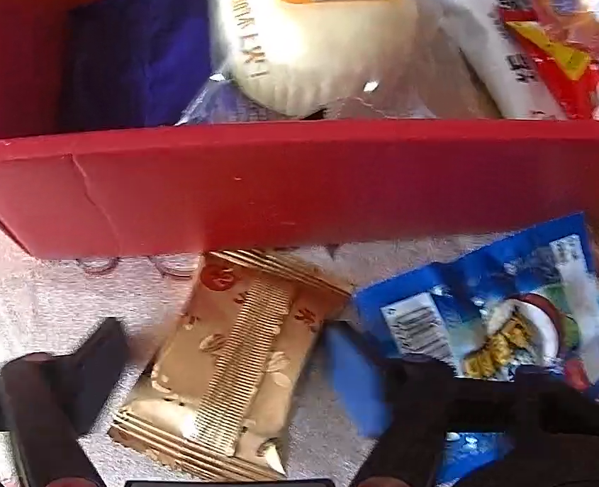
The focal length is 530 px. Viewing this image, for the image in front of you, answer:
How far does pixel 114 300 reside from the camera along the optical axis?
163 mm

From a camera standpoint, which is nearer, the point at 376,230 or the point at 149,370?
the point at 149,370

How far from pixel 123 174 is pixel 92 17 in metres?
0.111

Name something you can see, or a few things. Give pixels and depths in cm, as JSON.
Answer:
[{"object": "white bun", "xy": [314, 25], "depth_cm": 11.8}, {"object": "gold packet", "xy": [239, 366], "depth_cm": 14.6}, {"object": "purple pack", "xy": [133, 61], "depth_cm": 17.7}, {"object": "blue packet", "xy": [502, 316], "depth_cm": 16.2}, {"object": "red box", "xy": [303, 196], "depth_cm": 13.8}]

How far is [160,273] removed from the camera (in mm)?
169

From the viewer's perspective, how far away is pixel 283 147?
0.115 meters

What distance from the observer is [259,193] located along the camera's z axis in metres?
0.135

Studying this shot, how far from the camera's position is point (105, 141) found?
4.23 inches

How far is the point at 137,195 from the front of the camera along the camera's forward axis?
127mm

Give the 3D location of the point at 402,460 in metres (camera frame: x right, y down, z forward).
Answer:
(0.015, 0.031, 0.072)

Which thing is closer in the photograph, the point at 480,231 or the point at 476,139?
the point at 476,139

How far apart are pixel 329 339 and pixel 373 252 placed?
0.159 ft

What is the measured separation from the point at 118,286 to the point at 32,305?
0.099 ft

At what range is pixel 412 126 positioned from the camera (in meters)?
0.117

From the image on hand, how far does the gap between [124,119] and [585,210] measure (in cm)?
17.0

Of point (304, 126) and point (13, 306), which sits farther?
point (13, 306)

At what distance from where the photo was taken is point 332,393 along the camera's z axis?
6.37 inches

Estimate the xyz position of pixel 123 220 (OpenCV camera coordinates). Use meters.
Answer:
(-0.048, -0.006, 0.139)
